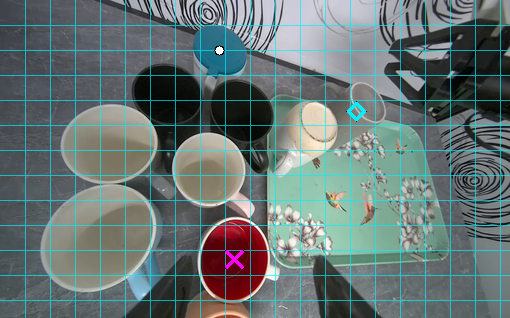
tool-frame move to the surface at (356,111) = right: 6.6 inches, up: 1.1 inches and forward: 8.8 inches
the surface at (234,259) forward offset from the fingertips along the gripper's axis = 4.7 inches
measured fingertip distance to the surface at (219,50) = 11.2 inches
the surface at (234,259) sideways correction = left: 1.0 inches
